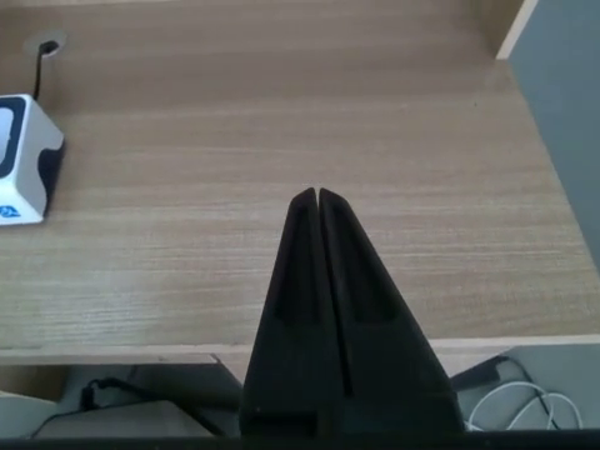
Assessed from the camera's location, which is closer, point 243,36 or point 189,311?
point 189,311

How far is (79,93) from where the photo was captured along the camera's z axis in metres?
0.47

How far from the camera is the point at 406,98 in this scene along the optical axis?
1.527 feet

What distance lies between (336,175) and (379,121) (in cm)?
8.9

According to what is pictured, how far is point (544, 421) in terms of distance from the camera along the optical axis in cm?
97.3

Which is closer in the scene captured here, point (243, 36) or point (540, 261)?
point (540, 261)

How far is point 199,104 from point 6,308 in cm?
27.9

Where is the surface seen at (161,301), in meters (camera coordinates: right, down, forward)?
(-0.118, 0.065, 0.340)

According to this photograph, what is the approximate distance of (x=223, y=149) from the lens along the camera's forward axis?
0.42 meters

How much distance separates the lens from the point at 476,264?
1.195ft

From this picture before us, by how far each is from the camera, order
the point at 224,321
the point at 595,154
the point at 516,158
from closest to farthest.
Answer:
the point at 224,321 → the point at 516,158 → the point at 595,154

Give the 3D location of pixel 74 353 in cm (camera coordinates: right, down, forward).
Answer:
(-18.2, 10.4, 31.8)

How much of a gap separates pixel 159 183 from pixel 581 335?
397mm

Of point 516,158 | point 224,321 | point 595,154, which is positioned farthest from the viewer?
point 595,154

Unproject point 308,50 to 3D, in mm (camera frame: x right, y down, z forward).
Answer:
(9, -218, 508)

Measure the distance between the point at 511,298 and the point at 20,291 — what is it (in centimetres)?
42.3

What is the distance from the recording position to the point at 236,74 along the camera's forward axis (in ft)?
1.59

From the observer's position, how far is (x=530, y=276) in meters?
0.36

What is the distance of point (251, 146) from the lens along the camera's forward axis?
42.6 cm

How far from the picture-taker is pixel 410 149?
42.7cm

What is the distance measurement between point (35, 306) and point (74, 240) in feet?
0.22

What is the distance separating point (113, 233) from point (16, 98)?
16.0 centimetres

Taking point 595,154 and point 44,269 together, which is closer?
point 44,269
